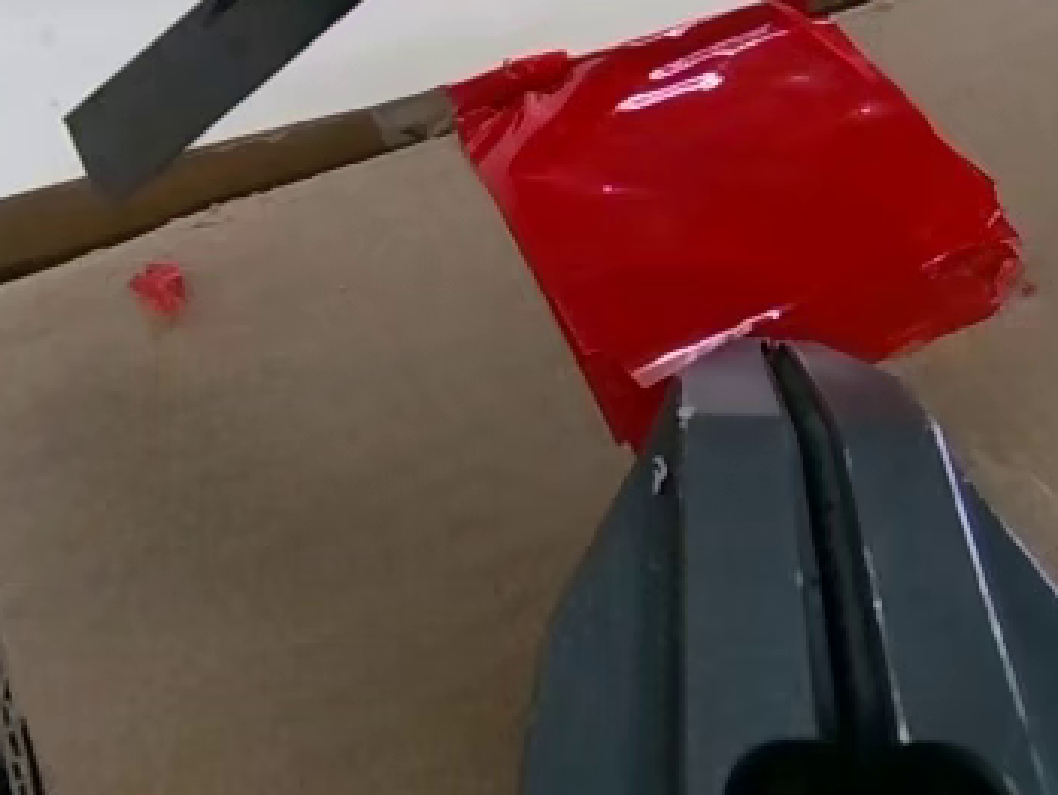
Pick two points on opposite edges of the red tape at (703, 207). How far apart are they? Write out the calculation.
Actual size ≈ 4.5 cm
Edge pixels: (531, 267), (932, 129)
Apparent size = √((932 - 531)² + (267 - 129)²) = 424 px
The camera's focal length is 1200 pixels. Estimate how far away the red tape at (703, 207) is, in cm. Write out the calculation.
Depth = focal length × actual size / apparent size = 1200 × 4.5 / 424 = 12.7 cm
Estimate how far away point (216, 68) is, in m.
0.12
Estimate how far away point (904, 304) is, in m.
0.12
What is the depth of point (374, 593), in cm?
9.4
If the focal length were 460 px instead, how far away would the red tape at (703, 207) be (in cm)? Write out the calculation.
Depth = focal length × actual size / apparent size = 460 × 4.5 / 424 = 4.9 cm
